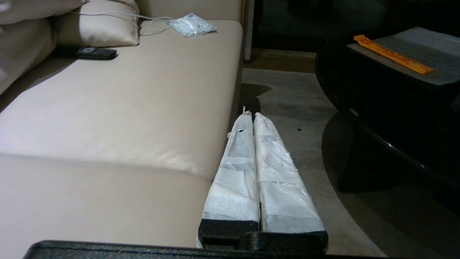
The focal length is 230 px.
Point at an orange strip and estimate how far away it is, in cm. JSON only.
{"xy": [409, 63], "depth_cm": 69.8}
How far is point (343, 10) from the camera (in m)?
1.556
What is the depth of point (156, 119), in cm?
49.9
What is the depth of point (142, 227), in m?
0.325
